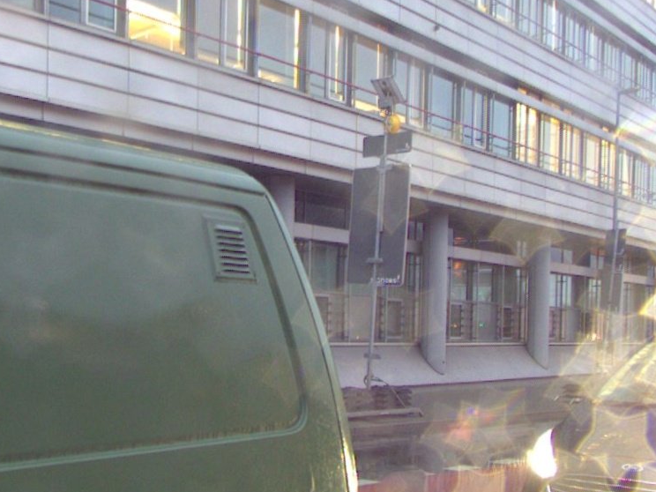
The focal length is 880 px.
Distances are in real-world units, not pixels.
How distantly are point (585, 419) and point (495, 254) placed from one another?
19.9 m

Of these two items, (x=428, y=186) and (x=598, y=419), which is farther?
(x=428, y=186)

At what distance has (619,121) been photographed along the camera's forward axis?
3005 centimetres

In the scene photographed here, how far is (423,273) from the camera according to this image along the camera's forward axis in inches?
887

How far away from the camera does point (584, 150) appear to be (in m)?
28.1

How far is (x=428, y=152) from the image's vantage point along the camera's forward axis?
20511mm

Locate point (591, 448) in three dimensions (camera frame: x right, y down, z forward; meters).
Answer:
(1.56, 1.18, 5.52)

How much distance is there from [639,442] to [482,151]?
17.5 meters

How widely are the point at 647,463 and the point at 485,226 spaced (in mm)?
20377

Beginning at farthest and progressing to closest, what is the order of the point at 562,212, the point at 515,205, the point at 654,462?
the point at 562,212, the point at 515,205, the point at 654,462

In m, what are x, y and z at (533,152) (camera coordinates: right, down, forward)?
(5.44, -2.37, 25.43)

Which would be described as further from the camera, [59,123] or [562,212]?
[562,212]

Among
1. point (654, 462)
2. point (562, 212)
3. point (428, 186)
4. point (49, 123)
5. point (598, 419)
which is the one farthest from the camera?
point (562, 212)

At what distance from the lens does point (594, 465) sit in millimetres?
5381

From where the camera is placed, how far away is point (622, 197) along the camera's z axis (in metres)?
29.1

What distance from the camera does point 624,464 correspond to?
5312 millimetres

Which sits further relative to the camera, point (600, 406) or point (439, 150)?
point (439, 150)

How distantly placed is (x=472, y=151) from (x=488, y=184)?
3.55 feet

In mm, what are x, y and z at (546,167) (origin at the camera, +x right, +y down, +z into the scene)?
(5739, -1954, 25286)

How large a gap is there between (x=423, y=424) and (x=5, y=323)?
14.4 metres

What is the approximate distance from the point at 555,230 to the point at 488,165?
5155mm

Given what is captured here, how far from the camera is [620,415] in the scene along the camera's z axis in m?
5.95

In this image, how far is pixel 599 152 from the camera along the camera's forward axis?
2952cm
